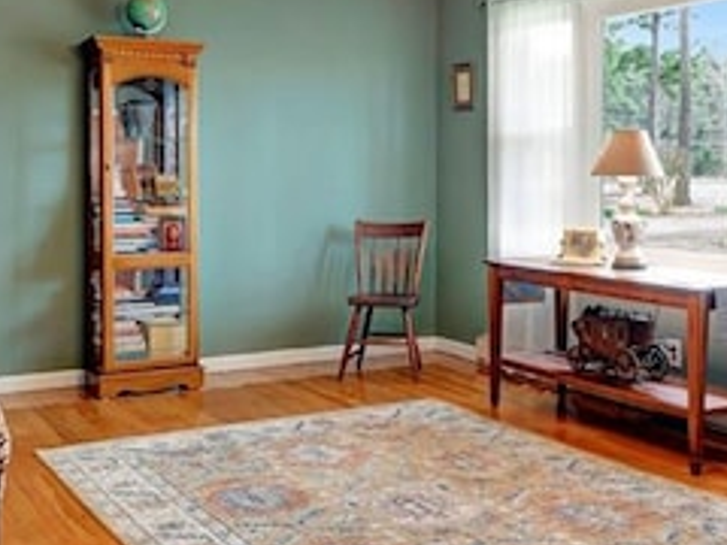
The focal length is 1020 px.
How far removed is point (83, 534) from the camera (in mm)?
3308

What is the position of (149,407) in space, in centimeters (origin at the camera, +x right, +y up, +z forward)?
(-103, -64, 501)

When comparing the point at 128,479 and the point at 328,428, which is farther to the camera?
the point at 328,428

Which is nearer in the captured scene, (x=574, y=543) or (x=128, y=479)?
(x=574, y=543)

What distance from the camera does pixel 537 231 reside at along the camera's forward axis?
18.2 feet

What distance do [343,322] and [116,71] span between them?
2.07 meters

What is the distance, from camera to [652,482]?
3.78 m

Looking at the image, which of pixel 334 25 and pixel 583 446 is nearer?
pixel 583 446

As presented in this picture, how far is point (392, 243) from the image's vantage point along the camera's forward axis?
19.8 ft

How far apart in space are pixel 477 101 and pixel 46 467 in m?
3.32

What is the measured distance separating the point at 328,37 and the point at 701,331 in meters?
3.08

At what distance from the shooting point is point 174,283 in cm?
537

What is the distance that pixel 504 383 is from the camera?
548cm

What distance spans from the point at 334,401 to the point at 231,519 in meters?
1.75

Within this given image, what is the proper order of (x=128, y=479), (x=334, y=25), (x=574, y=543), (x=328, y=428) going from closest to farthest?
(x=574, y=543)
(x=128, y=479)
(x=328, y=428)
(x=334, y=25)

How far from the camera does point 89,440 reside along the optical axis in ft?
14.4

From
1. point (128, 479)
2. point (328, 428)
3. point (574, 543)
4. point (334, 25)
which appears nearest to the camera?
point (574, 543)

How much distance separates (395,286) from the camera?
237 inches

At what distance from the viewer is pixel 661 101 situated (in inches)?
193

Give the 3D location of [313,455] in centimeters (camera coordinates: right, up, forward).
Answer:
(-20, -72, 414)

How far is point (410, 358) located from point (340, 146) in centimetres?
133

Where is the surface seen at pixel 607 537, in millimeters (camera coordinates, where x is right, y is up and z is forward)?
(757, -811, 3248)

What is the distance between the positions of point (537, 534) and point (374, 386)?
7.53 feet
